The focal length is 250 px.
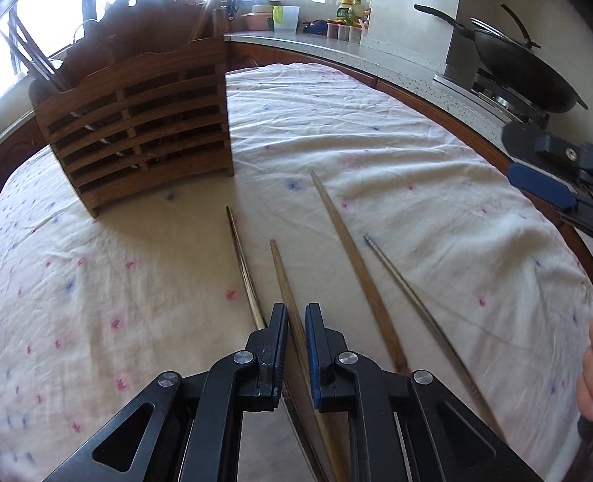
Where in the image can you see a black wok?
[520, 74]

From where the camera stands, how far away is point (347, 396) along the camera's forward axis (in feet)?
0.198

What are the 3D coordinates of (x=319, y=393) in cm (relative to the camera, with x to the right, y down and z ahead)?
(0.7, 4.5, 6.2)

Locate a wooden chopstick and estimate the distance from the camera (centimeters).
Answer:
(283, 270), 14.4 centimeters

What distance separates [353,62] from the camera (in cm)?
43.4

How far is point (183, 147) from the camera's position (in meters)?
0.162

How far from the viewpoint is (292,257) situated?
15.0 cm

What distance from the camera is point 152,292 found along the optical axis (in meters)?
0.127

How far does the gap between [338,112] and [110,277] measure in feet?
1.046

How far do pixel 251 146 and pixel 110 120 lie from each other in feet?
0.450

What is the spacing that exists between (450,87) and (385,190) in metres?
0.391

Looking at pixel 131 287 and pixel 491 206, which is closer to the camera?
pixel 131 287

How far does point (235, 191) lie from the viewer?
0.608 feet

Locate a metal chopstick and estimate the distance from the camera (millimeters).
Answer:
[411, 297], 137 millimeters

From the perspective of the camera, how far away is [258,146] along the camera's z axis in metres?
0.226

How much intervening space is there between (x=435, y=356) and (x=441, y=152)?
9.91 inches

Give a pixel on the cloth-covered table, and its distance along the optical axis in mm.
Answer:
(385, 118), 305 mm

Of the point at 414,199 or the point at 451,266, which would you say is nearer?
the point at 451,266

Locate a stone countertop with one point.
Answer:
(417, 78)

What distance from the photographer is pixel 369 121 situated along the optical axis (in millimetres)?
291

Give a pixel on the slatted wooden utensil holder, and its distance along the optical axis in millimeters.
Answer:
(141, 122), 132 millimeters

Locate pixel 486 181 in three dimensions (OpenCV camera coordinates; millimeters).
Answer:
(241, -78, 238)

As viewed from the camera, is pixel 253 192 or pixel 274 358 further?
pixel 253 192
